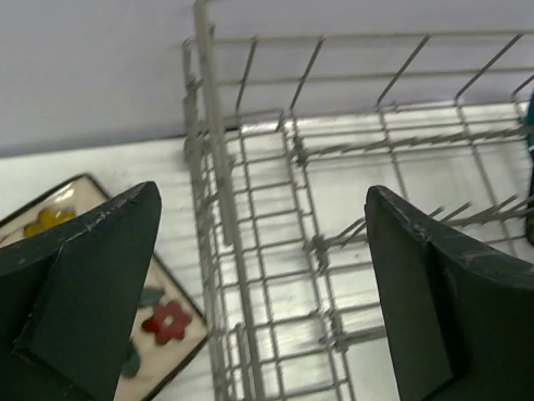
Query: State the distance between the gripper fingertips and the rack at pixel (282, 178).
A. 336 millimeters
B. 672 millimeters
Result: A
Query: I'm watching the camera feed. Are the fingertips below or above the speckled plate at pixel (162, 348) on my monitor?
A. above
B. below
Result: A
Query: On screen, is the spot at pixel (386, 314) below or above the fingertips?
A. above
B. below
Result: B
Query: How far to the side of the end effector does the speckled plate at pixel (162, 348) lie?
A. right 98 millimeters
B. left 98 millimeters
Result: B
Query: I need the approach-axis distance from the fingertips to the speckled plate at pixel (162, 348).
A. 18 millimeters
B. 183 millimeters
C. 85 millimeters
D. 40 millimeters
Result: A
